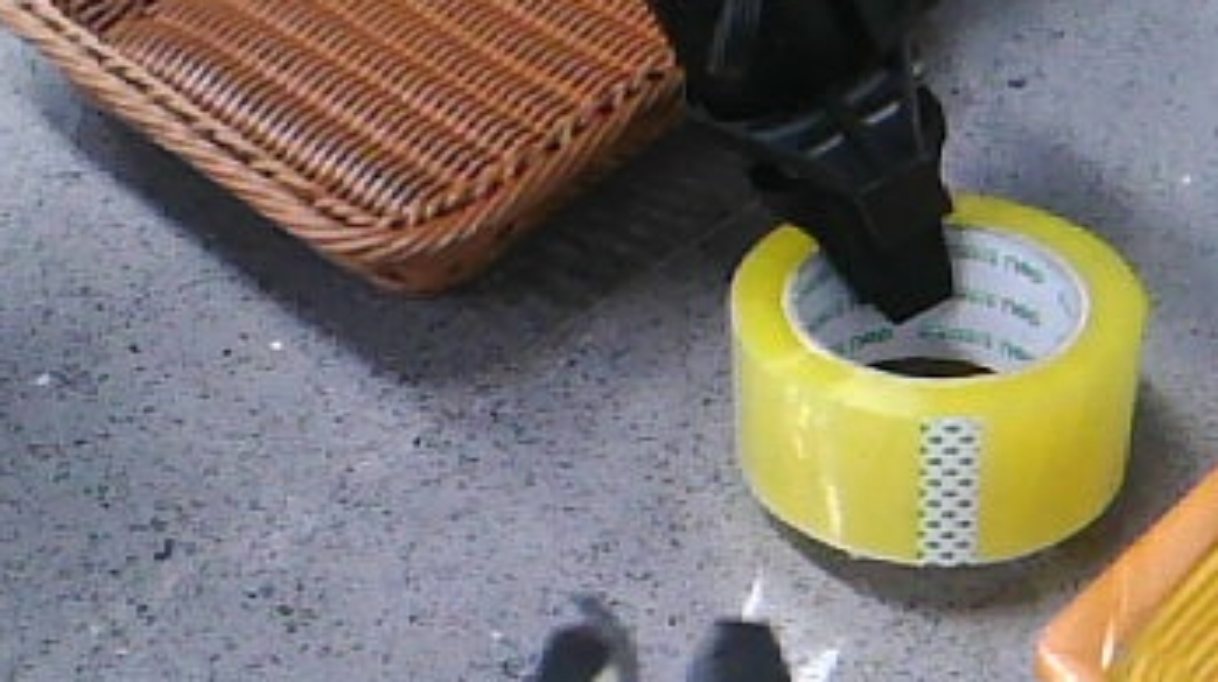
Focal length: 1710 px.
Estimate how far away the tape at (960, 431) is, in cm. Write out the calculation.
Actual span ≈ 10.2 cm
Edges: (735, 390), (1134, 374)
Span in the image = √((1134 − 735)² + (390 − 374)²) = 399 px
Depth = focal length × actual span / span in the image = 1710 × 10.2 / 399 = 43.7 cm
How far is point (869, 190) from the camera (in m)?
0.443
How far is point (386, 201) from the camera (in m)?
0.555
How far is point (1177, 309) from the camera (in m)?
0.543
